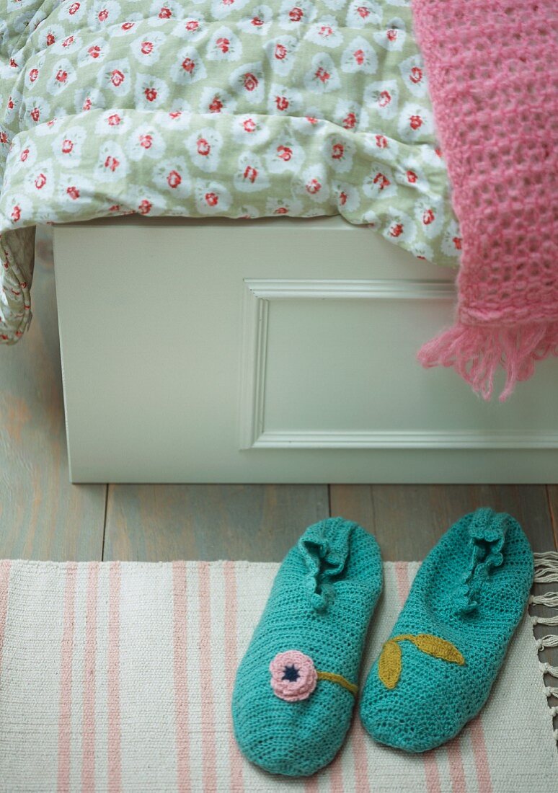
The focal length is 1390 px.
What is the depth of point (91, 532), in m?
1.318
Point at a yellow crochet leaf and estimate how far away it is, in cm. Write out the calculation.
Location: (437, 648)
Endpoints: (408, 636), (464, 659)
Apparent span = sqrt((464 - 408)^2 + (659 - 636)^2) = 61 px
True span: about 5.2 cm
Distance from the camera = focal length * true span / apparent span = 1390 * 5.2 / 61 = 118.5 cm
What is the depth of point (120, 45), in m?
1.176
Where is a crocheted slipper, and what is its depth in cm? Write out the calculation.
Location: (308, 651)
Endpoints: (272, 772), (347, 523)
Apparent span = sqrt((347 - 272)^2 + (772 - 523)^2) = 260 px
True span: about 22.2 cm
Distance from the camera = focal length * true span / apparent span = 1390 * 22.2 / 260 = 118.7 cm
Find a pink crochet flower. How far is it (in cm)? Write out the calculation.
Location: (293, 675)
Endpoints: (287, 650), (299, 701)
Apparent span = sqrt((299 - 287)^2 + (701 - 650)^2) = 52 px
True span: about 4.3 cm
Distance from the camera = focal length * true span / apparent span = 1390 * 4.3 / 52 = 114.9 cm
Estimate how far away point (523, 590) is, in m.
1.257
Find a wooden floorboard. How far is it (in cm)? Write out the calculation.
Location: (208, 521)
Endpoints: (107, 525), (327, 513)
Apparent span = sqrt((327 - 107)^2 + (525 - 513)^2) = 220 px
True span: about 21.2 cm
Distance from the camera = focal length * true span / apparent span = 1390 * 21.2 / 220 = 133.9 cm
